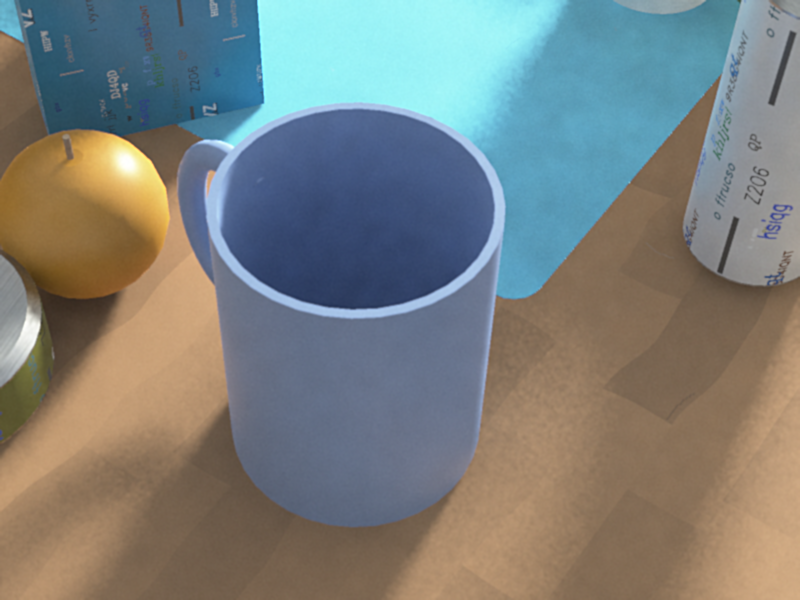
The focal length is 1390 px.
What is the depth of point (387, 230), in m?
0.478
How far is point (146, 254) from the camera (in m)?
0.507
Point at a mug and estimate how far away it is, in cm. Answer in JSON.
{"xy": [350, 243], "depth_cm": 48.5}
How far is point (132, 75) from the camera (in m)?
0.563
